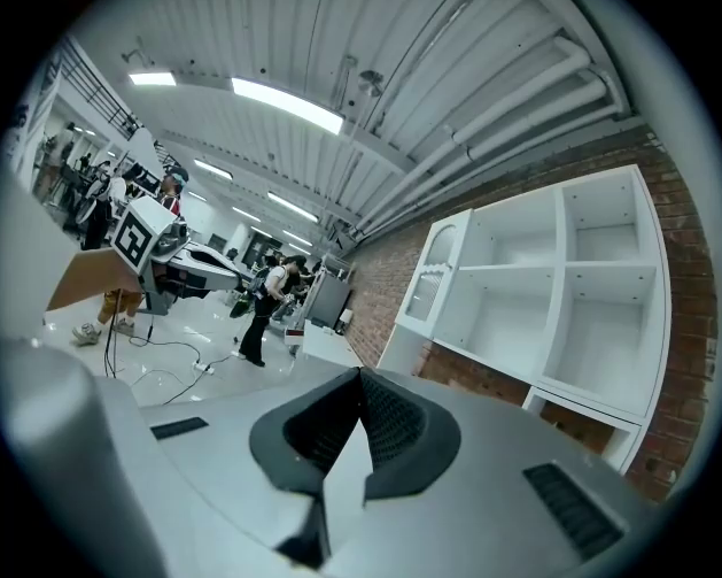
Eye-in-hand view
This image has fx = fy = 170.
- Which has the lower depth value, point x=349, y=163 or point x=355, y=233? Tell me briefly.
- Point x=349, y=163, it seems.
- How far off is point x=401, y=256 from point x=349, y=163 in m? Tell me briefly.
- It comes to 1.50 meters.
- What is the depth value of point x=401, y=256 in m? Tell me briefly.
- That's 1.97 meters.
- So how far away from us is point x=218, y=260 in this picture in m? Tell me briefly.
- The depth is 0.23 meters.
- Which one is closer to the lens, point x=268, y=383 or point x=412, y=371, in this image? Tell me briefly.
- Closer: point x=412, y=371
- Distance of point x=498, y=232 from the lens in m? Tell me briefly.
- It's 0.74 meters away.
